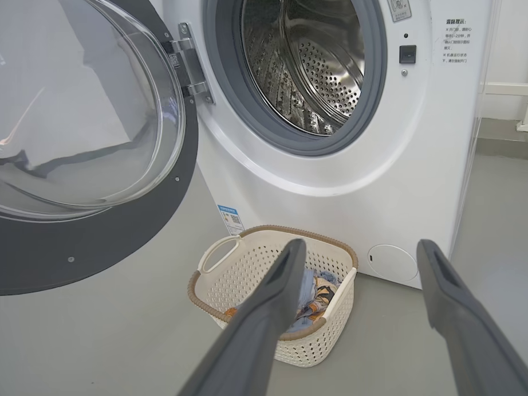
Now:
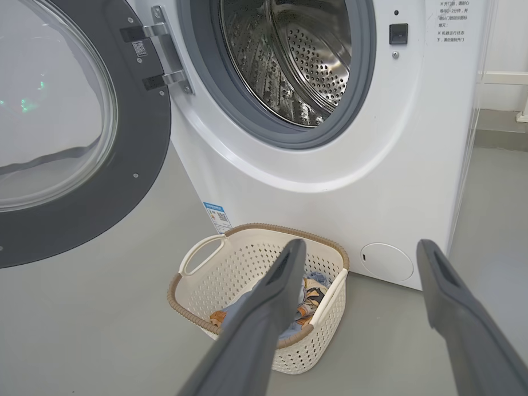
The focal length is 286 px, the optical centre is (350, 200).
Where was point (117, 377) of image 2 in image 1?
[136, 369]
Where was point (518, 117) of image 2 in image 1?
[518, 126]
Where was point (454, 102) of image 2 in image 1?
[457, 116]
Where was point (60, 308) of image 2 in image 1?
[79, 304]
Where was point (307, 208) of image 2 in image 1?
[318, 211]
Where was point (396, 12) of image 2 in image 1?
[405, 35]
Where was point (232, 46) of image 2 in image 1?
[251, 60]
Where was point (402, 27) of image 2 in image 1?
[411, 48]
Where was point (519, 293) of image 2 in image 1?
[518, 294]
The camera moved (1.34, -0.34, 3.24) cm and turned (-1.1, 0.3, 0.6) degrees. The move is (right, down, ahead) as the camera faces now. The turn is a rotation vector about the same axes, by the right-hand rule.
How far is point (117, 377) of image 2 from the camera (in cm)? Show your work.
In image 1: (136, 369)
Lens distortion: too large to triangulate
Estimated depth ≈ 46.8 cm
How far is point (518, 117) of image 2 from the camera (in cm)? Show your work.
In image 1: (518, 126)
Lens distortion: small
Without the rotation = (518, 126) rotated by (1.1, -0.3, -0.6) degrees = (516, 119)
Shift in x = 516 − 518 = -2 px, too small to triangulate
Estimated depth ≈ 100.6 cm
